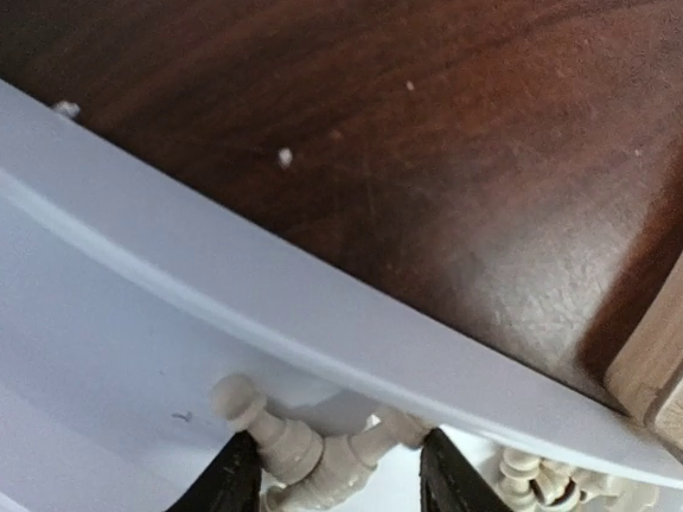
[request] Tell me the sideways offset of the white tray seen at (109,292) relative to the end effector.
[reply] Left: 54 mm.
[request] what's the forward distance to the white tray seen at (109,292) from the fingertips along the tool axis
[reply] 6 mm.
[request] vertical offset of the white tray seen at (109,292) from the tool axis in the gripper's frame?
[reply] Up: 41 mm.
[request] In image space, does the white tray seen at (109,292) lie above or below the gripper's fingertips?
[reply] Above.
